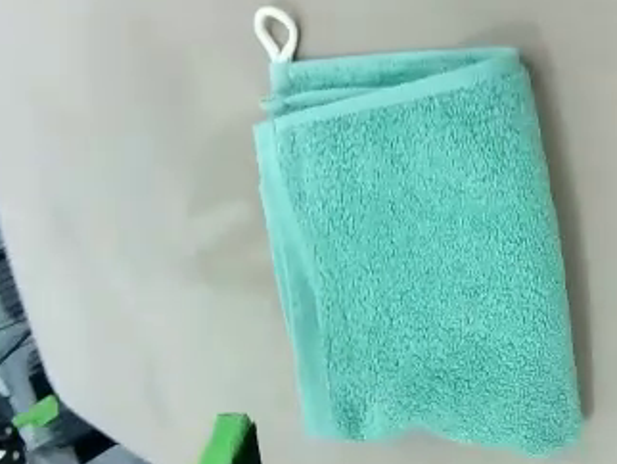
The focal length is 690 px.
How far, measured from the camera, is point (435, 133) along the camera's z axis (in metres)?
0.287

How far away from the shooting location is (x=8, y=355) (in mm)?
1673

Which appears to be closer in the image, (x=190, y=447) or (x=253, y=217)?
(x=253, y=217)

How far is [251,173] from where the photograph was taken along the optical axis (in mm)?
421

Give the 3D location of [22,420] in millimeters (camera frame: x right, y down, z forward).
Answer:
(-212, 133, 466)

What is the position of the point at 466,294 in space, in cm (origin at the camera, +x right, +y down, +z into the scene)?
(7.0, 2.8, 30.3)

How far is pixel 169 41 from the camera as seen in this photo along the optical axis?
438 mm

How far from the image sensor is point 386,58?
12.50 inches

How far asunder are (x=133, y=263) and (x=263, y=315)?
0.164 metres

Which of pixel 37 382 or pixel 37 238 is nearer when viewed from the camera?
pixel 37 238

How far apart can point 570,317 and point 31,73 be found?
0.521 metres

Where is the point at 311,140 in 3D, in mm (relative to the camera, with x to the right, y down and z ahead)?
(1, -45, 345)

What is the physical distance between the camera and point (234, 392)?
0.527m

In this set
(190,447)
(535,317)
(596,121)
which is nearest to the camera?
(596,121)

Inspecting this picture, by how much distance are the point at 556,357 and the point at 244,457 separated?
7.93 inches

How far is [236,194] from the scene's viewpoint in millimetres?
437

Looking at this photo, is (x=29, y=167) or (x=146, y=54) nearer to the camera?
(x=146, y=54)

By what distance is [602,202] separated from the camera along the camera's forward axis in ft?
0.876

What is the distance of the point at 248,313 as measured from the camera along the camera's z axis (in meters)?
0.474

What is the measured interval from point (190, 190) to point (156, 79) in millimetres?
80

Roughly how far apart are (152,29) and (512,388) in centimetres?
32.2

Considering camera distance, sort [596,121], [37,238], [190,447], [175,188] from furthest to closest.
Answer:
1. [37,238]
2. [190,447]
3. [175,188]
4. [596,121]

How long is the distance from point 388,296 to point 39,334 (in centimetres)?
62.9
